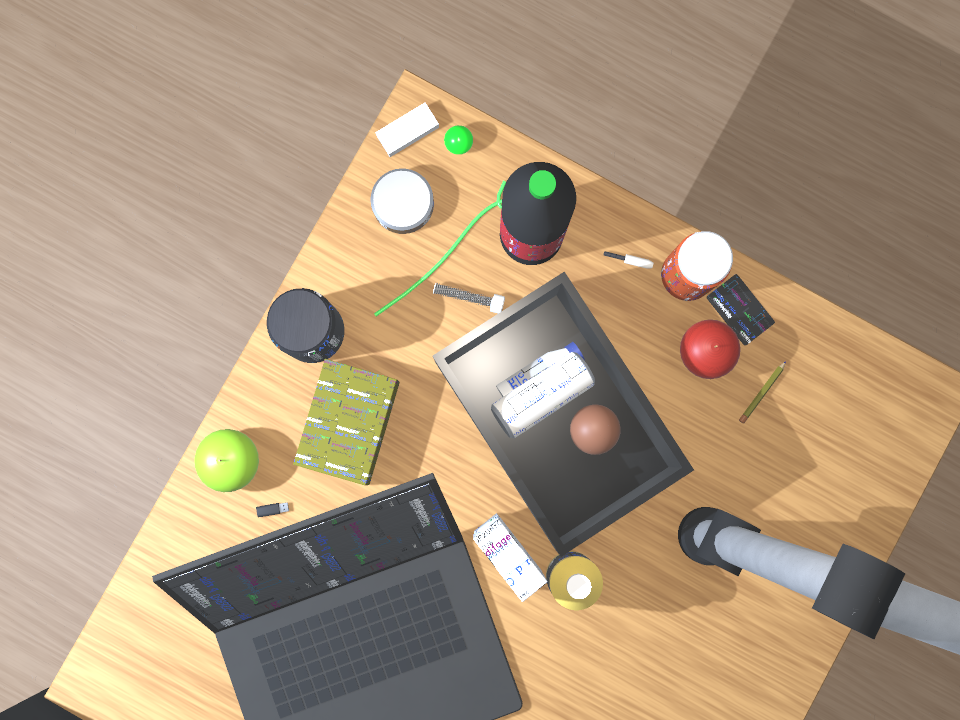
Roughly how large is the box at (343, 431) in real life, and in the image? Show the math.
True span ≈ 14.5 cm
Opposite edges: (331, 475), (362, 369)
Apparent span = sqrt((362 - 331)^2 + (475 - 369)^2) = 110 px
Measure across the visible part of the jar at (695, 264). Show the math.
True span ≈ 7.0 cm
Opposite edges: (677, 246), (716, 285)
Apparent span = sqrt((716 - 677)^2 + (285 - 246)^2) = 55 px
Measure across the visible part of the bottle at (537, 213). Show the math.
True span ≈ 8.3 cm
Opposite edges: (501, 210), (571, 216)
Apparent span = sqrt((571 - 501)^2 + (216 - 210)^2) = 70 px
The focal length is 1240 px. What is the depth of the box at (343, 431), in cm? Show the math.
Distance from the camera = focal length * true span / apparent span = 1240 * 14.5 / 110 = 163.5 cm
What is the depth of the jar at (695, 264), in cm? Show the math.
Distance from the camera = focal length * true span / apparent span = 1240 * 7.0 / 55 = 157.8 cm
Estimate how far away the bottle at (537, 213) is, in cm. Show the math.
Distance from the camera = focal length * true span / apparent span = 1240 * 8.3 / 70 = 147.0 cm
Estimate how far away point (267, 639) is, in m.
1.656
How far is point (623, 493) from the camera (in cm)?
168.0
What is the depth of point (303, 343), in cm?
156.8
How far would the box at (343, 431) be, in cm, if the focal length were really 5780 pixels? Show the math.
Distance from the camera = focal length * true span / apparent span = 5780 * 14.5 / 110 = 761.9 cm
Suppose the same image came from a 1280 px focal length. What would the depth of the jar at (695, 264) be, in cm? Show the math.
Distance from the camera = focal length * true span / apparent span = 1280 * 7.0 / 55 = 162.9 cm
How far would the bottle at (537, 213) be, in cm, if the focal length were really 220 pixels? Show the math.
Distance from the camera = focal length * true span / apparent span = 220 * 8.3 / 70 = 26.1 cm
